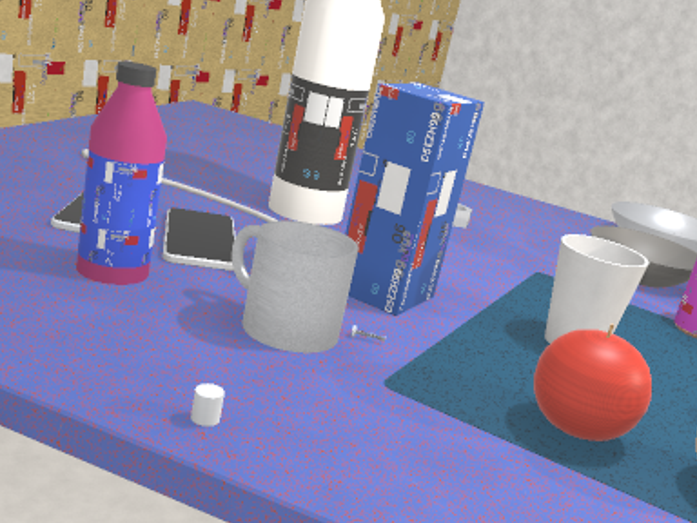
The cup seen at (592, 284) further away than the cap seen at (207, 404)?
yes

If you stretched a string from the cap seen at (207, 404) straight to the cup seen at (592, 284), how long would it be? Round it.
0.37 m

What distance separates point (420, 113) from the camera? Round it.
I'd estimate 0.73 m.

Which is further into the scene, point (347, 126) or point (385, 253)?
The more distant is point (347, 126).

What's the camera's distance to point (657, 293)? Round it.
It's roughly 1.02 m from the lens.

